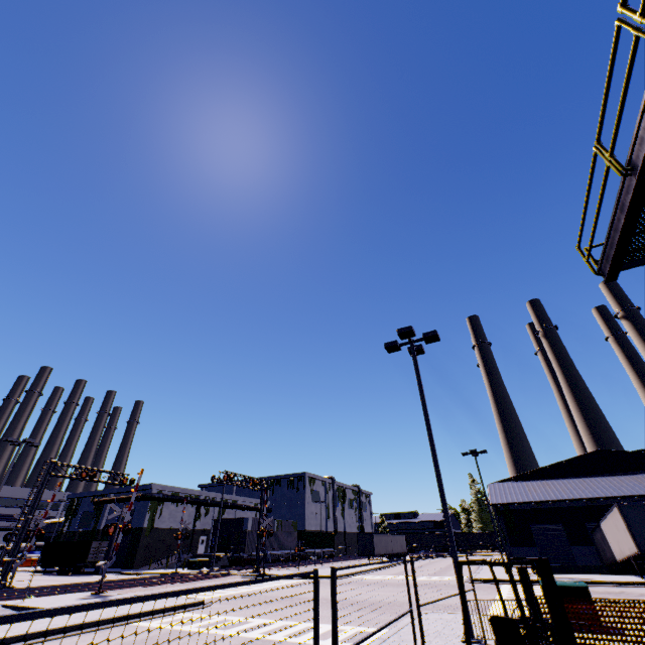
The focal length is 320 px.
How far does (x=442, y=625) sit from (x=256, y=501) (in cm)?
6663

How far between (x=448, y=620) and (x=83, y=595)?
22.3 m

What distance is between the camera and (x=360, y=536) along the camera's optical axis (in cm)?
4825

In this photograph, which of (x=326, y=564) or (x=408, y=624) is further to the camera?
(x=326, y=564)

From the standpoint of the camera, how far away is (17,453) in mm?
26250

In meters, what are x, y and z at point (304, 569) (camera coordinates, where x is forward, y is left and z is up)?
(39.66, 2.17, -30.42)

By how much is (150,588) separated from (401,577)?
21018 millimetres

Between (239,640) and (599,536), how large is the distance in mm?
34862

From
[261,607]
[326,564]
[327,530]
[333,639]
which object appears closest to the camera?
[333,639]

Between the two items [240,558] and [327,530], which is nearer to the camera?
[240,558]

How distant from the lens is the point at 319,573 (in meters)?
31.4

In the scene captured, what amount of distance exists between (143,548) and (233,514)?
63.3 feet

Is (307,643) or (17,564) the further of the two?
(17,564)

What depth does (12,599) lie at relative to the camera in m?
18.6

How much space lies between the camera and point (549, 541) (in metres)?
33.8

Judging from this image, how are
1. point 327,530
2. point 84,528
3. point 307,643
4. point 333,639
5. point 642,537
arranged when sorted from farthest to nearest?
point 327,530, point 84,528, point 642,537, point 307,643, point 333,639

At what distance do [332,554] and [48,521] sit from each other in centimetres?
6454

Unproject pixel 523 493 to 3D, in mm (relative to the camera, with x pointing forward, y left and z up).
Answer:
(33562, -20924, -17778)

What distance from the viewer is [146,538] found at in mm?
47594

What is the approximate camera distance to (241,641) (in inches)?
422

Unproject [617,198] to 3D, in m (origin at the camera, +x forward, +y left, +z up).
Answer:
(6.24, -5.70, 2.41)

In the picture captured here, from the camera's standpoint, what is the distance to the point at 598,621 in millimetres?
8414

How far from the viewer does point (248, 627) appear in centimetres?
1257
